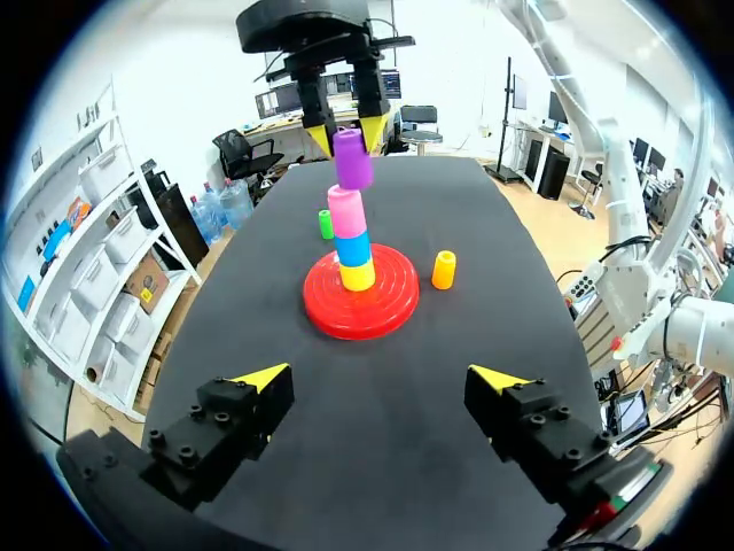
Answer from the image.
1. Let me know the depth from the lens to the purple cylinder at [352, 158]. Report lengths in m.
0.197 metres.
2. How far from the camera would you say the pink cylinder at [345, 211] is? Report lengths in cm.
25.2 centimetres.
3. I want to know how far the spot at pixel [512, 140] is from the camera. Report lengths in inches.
84.0 inches.
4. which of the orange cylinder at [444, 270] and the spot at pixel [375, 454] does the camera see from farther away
The orange cylinder at [444, 270].
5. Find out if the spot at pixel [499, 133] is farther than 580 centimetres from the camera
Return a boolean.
False
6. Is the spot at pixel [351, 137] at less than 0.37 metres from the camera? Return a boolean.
True
